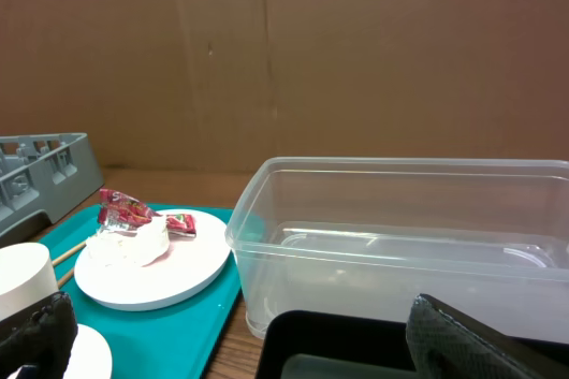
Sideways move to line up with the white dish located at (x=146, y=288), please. 104 millimeters left
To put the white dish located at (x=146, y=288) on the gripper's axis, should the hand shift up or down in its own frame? down
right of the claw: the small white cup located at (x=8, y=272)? no
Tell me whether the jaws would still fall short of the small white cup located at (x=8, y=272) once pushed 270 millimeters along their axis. no
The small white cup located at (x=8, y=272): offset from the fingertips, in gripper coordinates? 213 millimeters left, 133 millimeters down, 181 millimeters forward
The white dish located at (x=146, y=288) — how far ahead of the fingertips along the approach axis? 228 millimeters
